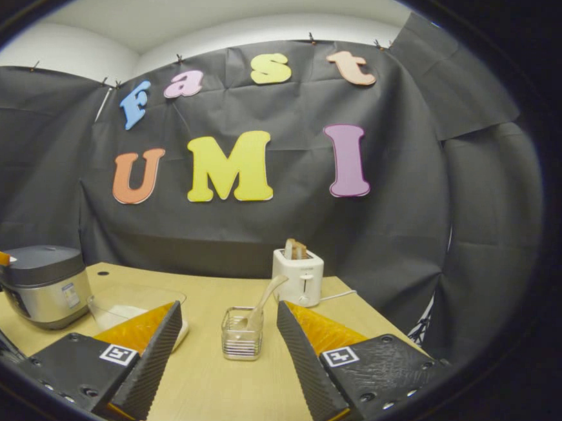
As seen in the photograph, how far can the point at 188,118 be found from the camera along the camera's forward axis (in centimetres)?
85.1

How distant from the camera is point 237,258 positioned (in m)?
0.788

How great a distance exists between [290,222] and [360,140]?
0.441m

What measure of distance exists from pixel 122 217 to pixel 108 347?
1.036 meters

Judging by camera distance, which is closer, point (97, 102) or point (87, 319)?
point (87, 319)

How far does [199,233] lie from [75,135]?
1.090 meters

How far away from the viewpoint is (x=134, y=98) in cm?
89.5

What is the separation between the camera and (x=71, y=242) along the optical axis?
739 millimetres

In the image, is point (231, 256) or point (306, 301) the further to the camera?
point (231, 256)

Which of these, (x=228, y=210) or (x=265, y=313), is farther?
(x=228, y=210)

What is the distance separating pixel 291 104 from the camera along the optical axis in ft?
2.585

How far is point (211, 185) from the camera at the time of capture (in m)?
0.812

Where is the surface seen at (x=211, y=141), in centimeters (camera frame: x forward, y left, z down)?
(81.8, 27.1, -33.6)

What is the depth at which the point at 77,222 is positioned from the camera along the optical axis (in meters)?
0.789

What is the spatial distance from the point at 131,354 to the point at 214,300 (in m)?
0.593

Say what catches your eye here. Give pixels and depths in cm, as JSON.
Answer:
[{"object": "chopstick holder", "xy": [242, 342], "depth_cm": 29.3}]

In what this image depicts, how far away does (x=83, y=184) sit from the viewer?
2.658 ft

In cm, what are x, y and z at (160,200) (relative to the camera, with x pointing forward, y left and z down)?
(82.4, 52.0, -6.2)
